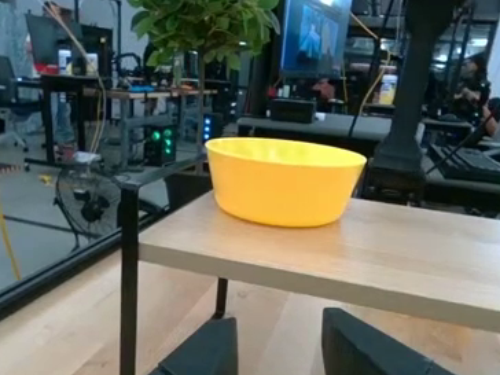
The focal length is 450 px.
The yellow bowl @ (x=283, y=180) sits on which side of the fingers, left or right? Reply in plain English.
Compared with the jaws, the yellow bowl @ (x=283, y=180) is off to the right.
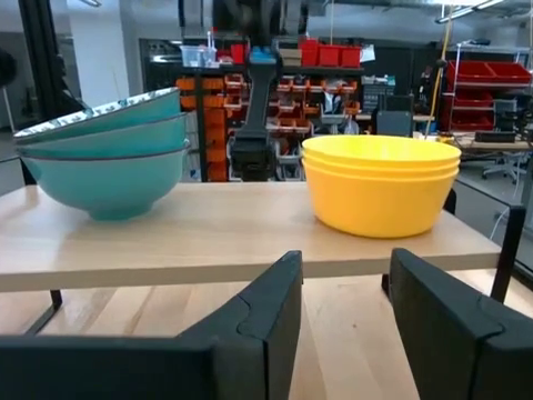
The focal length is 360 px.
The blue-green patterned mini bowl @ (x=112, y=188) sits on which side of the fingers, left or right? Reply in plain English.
Compared with the jaws, the blue-green patterned mini bowl @ (x=112, y=188) is off to the left.
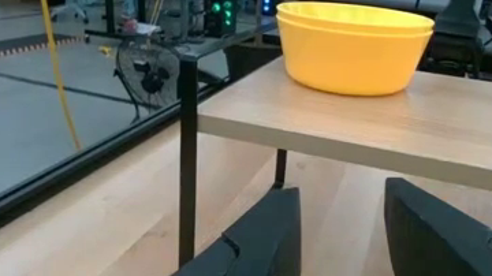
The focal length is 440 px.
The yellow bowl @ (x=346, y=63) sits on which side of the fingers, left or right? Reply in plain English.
Compared with the jaws, the yellow bowl @ (x=346, y=63) is off to the right.
